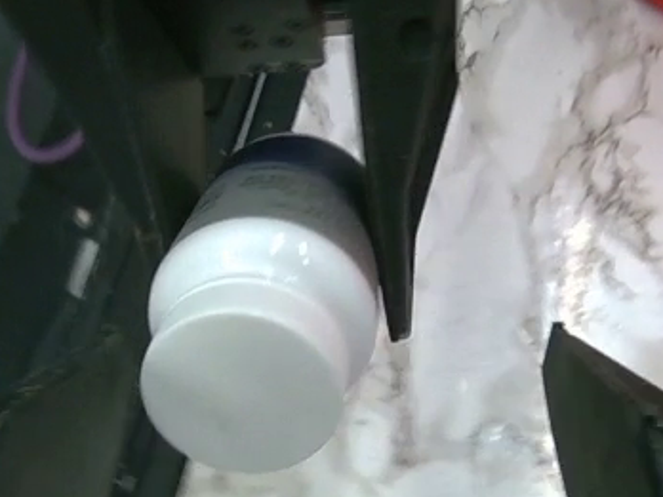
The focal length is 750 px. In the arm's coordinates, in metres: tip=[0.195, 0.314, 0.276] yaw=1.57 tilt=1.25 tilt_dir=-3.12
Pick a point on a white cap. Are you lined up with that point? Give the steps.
White cap: pixel (242, 374)
Going straight down, the gripper lands at: (334, 358)
Error right in the image ≈ -0.017 m
Error up in the image ≈ -0.005 m
Image right, in the arm's axes = (cos(yaw), sin(yaw)) = (cos(1.57), sin(1.57)) = (0.001, 1.000)
Image up, in the arm's axes = (-sin(yaw), cos(yaw)) = (-1.000, 0.001)
Move = error right × image right + error up × image up = -0.017 × (0.001, 1.000) + (-0.005) × (-1.000, 0.001) = (0.005, -0.017) m
Goal = tip + move = (0.195, 0.314) + (0.005, -0.017) = (0.200, 0.297) m
Distance to move = √(0.005² + (-0.017)²) = 0.018 m
Lined up (within 0.02 m)? 0.018 < 0.02, so yes
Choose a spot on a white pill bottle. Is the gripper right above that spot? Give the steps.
White pill bottle: pixel (265, 313)
Going straight down, the gripper lands at: (334, 358)
Error right in the image ≈ -0.011 m
Error up in the image ≈ 0.004 m
Image right, in the arm's axes = (cos(yaw), sin(yaw)) = (cos(1.57), sin(1.57)) = (0.001, 1.000)
Image up, in the arm's axes = (-sin(yaw), cos(yaw)) = (-1.000, 0.001)
Move = error right × image right + error up × image up = -0.011 × (0.001, 1.000) + 0.004 × (-1.000, 0.001) = (-0.004, -0.011) m
Goal = tip + move = (0.195, 0.314) + (-0.004, -0.011) = (0.191, 0.303) m
Distance to move = √((-0.004)² + (-0.011)²) = 0.012 m
Lined up (within 0.02 m)? 0.012 < 0.02, so yes
